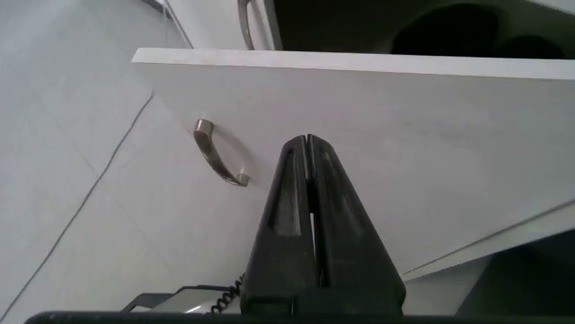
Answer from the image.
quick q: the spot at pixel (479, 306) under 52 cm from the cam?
Nope
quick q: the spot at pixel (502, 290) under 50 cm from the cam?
Nope
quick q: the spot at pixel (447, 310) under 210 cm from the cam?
Yep
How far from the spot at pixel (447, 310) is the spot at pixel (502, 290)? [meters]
Roughly 0.183 m in a straight line.
